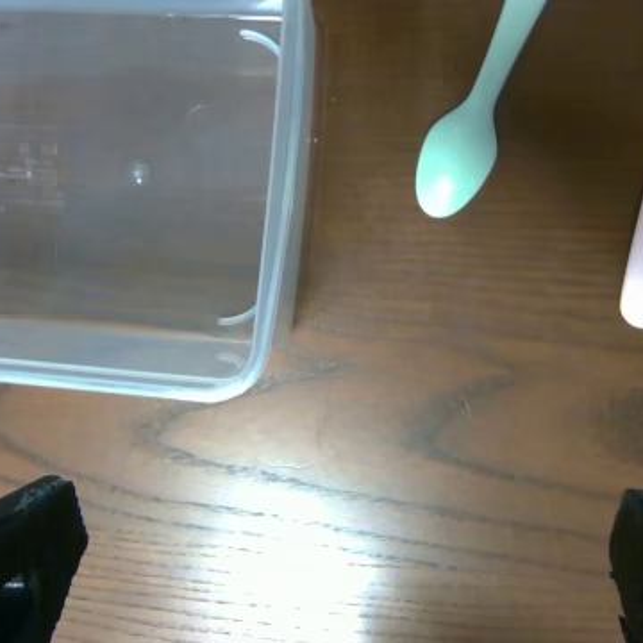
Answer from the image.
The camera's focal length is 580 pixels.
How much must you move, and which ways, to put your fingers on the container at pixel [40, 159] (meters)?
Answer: Left: 0.157 metres; up: 0.022 metres; forward: 0.235 metres
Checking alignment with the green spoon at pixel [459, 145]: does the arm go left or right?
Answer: Right
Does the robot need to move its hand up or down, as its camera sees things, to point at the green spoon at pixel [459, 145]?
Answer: Up
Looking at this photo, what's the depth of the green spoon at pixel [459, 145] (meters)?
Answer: 0.264 metres
